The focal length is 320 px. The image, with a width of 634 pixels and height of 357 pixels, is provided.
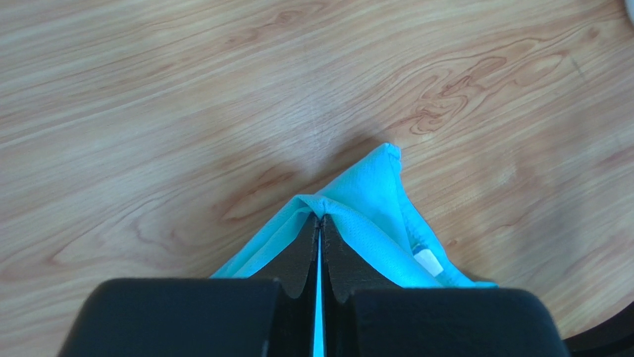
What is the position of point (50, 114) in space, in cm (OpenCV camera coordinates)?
(-12.1, -3.0, 14.1)

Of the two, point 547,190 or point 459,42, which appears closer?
point 459,42

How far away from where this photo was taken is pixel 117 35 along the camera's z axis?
14.1 centimetres

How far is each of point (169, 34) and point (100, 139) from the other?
5.9 centimetres

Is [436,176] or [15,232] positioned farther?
[436,176]

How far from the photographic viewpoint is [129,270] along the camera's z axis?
17.1cm

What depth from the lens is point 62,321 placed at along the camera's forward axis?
0.550 feet

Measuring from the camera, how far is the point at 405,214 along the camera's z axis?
0.681 feet

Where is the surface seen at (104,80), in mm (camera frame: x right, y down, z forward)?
(-98, -46, 144)

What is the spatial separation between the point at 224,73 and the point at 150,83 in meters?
0.04

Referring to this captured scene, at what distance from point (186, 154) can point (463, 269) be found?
0.722 feet

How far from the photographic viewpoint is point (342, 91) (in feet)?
0.60

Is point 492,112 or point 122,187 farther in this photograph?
point 492,112

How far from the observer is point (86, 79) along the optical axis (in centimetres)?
14.2

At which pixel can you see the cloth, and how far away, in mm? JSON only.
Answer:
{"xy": [372, 193], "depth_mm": 184}

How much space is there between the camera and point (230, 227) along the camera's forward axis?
183 mm

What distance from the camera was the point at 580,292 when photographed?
1.052 ft

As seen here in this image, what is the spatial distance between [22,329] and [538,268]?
14.57 inches
